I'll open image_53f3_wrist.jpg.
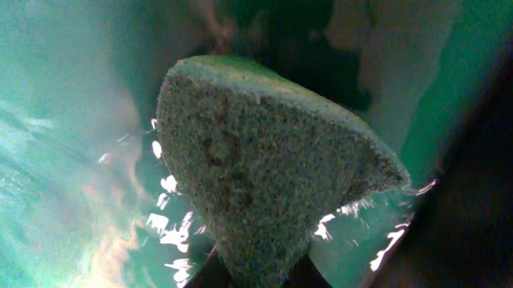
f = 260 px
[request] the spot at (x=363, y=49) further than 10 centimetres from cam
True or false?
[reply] False
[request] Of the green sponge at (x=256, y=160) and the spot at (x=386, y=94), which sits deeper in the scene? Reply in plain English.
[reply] That would be the spot at (x=386, y=94).
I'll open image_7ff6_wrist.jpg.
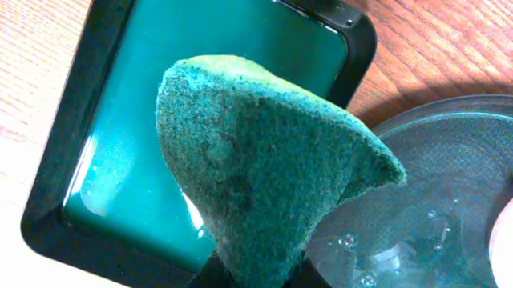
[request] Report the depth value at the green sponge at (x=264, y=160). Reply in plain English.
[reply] Roughly 6.3 centimetres from the viewpoint.
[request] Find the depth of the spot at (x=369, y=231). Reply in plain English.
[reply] Looks like 25.3 centimetres.
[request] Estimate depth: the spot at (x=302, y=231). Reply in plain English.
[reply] That's 6.4 centimetres.
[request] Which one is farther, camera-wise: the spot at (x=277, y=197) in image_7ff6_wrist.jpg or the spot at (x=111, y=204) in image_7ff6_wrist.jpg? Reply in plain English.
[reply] My answer is the spot at (x=111, y=204) in image_7ff6_wrist.jpg.
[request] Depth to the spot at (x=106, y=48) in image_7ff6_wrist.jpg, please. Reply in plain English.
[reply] It's roughly 20.0 centimetres from the lens.
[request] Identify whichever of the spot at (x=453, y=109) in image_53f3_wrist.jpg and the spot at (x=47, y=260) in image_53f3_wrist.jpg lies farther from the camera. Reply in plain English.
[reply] The spot at (x=47, y=260) in image_53f3_wrist.jpg is the farther one.
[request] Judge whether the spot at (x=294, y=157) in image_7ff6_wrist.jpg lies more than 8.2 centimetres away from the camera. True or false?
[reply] False
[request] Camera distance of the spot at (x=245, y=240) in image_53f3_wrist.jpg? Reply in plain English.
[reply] Approximately 6.2 centimetres.
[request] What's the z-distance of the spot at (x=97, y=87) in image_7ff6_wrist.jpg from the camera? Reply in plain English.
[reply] Depth: 21.0 centimetres.
